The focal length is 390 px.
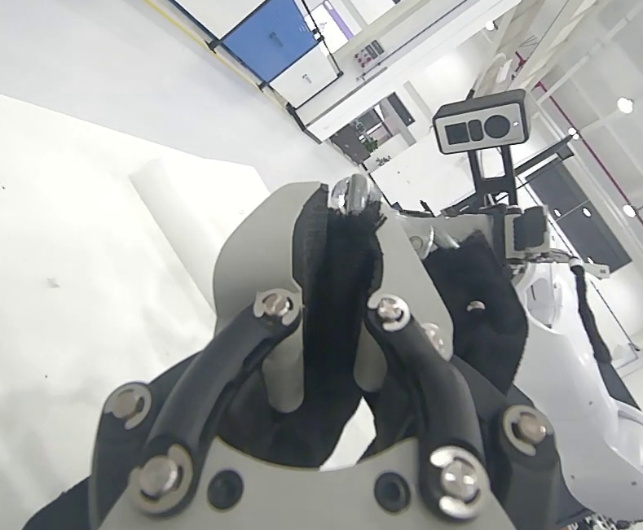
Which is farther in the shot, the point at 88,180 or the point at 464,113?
the point at 88,180

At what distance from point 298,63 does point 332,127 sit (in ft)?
3.383

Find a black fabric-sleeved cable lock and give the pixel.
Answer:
(333, 334)

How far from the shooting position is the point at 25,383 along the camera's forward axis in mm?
215

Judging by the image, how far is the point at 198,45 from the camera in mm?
3462

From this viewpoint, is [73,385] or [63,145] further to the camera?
[63,145]

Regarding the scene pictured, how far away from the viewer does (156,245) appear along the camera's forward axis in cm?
39.3

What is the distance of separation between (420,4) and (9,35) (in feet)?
14.657

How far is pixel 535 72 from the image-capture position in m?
5.555

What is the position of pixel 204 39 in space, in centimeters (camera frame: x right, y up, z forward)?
(-120.4, 231.8, 371.0)

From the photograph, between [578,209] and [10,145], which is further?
[578,209]

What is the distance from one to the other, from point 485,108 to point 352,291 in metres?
0.228

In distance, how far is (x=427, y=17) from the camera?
4333 mm

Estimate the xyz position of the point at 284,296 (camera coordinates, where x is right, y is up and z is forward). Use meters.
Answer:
(-0.009, -0.008, 0.097)

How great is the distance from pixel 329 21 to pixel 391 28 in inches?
67.04

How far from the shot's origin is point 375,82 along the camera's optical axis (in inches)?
192.07

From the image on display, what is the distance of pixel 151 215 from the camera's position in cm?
41.2

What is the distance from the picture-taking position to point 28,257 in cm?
25.6
